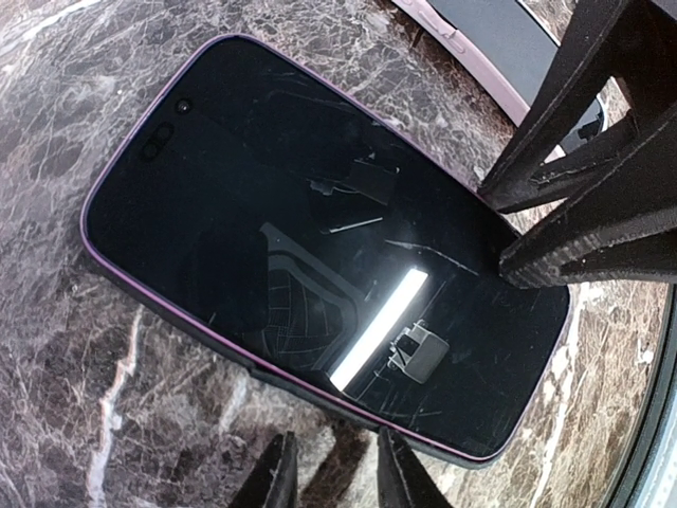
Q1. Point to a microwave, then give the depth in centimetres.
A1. I can't tell, because I don't see any microwave.

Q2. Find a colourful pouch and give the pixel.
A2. This photo doesn't show any colourful pouch.

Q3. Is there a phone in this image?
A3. yes

